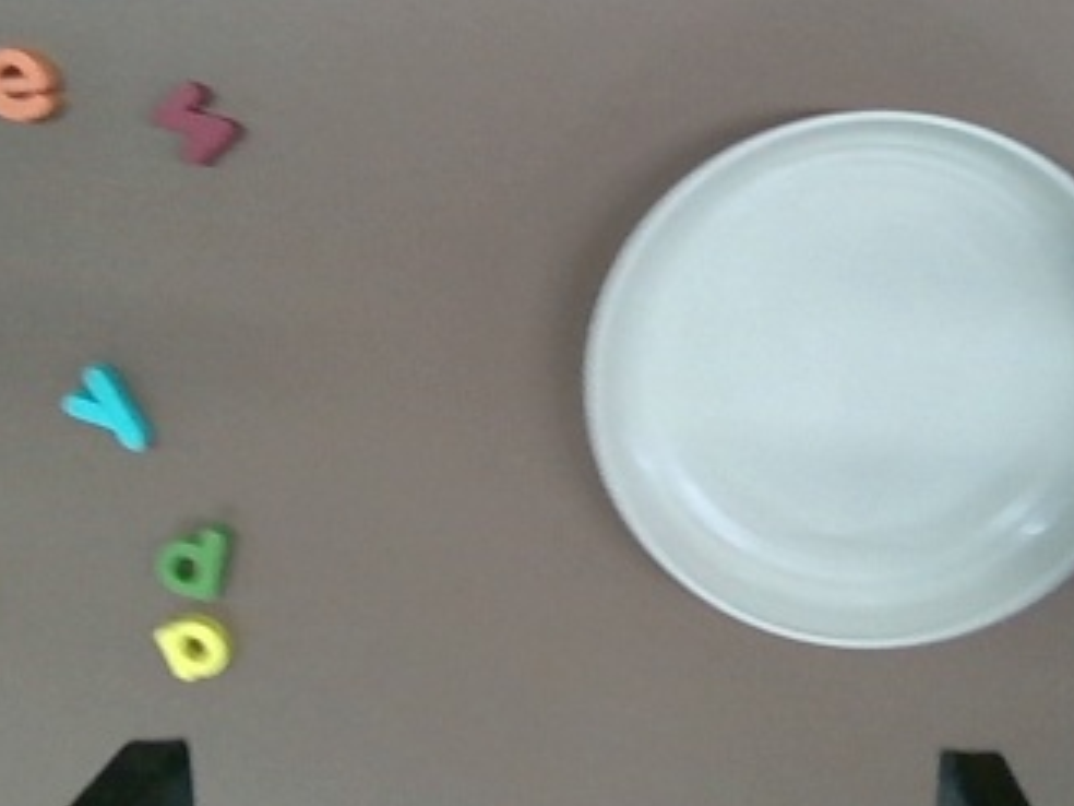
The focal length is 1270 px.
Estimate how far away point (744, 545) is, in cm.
48.0
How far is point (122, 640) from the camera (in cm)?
52.6
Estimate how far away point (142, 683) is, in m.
0.531
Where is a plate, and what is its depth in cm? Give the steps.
Pixel: (882, 358)
Endpoints: (875, 113), (875, 647)
Size in the image = 647 - 113 = 534 px
Real size: about 19.9 cm
Distance = focal length * real size / size in the image = 1270 * 19.9 / 534 = 47.3 cm
